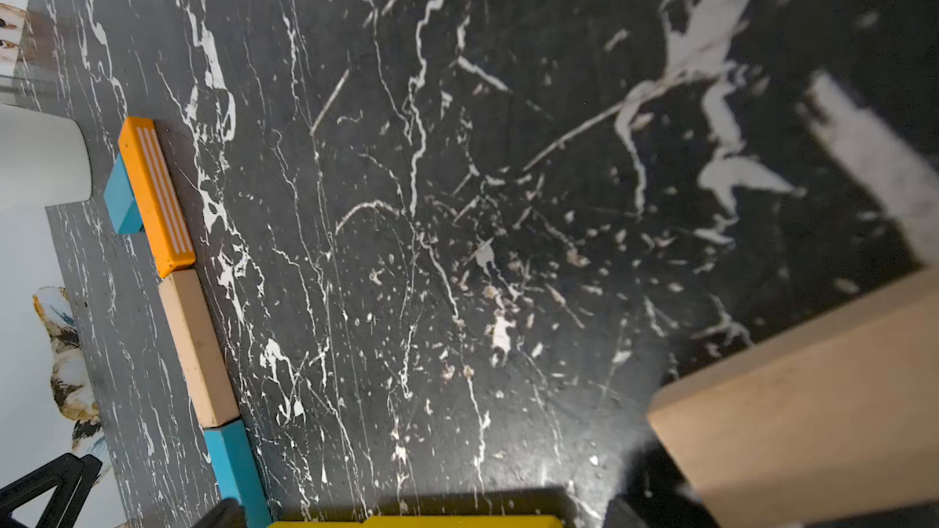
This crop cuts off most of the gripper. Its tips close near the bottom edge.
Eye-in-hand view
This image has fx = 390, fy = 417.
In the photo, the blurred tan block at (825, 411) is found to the right of the gripper.
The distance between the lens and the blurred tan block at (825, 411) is 6.2 cm.
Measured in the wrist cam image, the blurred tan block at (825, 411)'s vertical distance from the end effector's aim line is 4.4 cm up.
